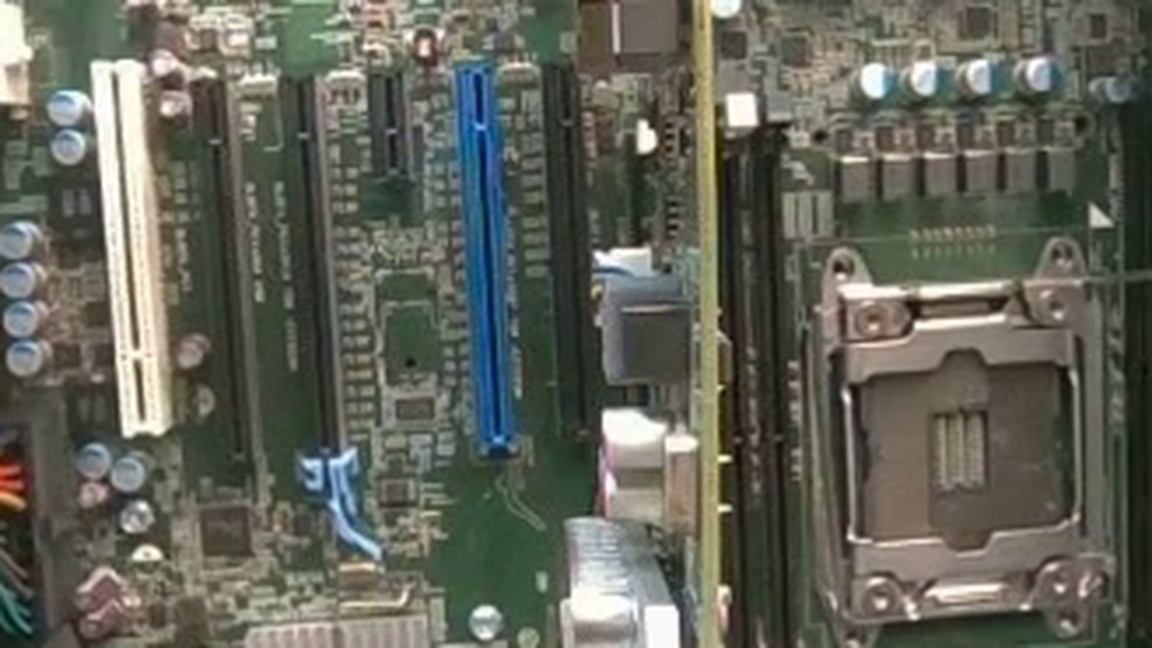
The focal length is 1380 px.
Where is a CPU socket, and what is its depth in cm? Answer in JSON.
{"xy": [957, 390], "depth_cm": 34.3}
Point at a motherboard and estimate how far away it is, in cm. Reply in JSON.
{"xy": [348, 267], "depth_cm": 33.1}
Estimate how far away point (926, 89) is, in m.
0.332
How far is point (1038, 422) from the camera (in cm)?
34.6
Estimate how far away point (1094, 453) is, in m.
0.349
